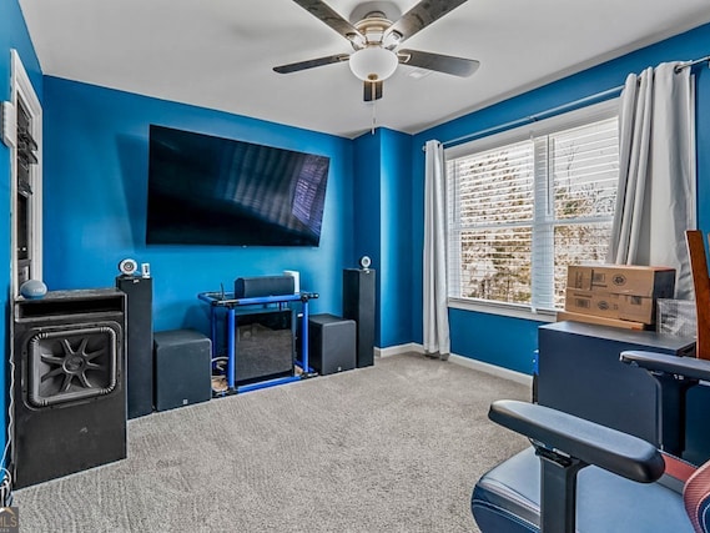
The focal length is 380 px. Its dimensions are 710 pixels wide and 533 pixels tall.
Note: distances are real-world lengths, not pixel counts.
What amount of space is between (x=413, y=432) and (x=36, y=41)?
3.41 m

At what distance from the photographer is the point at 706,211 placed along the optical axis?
231 centimetres

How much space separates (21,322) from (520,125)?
369 cm

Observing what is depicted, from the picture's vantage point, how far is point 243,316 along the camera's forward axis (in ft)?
10.5

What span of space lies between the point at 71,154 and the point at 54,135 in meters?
0.16

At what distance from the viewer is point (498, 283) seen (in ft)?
11.6

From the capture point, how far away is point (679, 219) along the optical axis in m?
2.34

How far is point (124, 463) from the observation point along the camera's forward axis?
6.48 feet

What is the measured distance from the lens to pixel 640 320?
2.15 metres

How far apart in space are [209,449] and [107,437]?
0.53 meters

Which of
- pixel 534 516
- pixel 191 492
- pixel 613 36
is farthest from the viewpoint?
pixel 613 36

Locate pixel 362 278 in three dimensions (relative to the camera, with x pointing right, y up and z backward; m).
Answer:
(0.07, -0.12, -3.71)

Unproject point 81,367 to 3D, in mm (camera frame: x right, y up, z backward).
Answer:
(-1454, -537, -1938)

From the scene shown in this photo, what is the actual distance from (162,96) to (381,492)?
3369 millimetres

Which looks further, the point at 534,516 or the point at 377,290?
the point at 377,290

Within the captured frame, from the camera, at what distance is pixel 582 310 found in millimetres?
2399

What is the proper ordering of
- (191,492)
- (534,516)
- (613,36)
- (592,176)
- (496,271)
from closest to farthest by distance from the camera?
(534,516), (191,492), (613,36), (592,176), (496,271)

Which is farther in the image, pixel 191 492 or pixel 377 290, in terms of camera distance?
pixel 377 290

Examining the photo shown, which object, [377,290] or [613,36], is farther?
[377,290]

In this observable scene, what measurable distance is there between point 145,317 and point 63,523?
1234 mm

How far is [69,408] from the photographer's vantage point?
1879 mm

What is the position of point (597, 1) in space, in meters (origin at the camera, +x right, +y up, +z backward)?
(1.29, 1.42, -2.08)

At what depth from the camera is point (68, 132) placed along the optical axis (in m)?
2.83
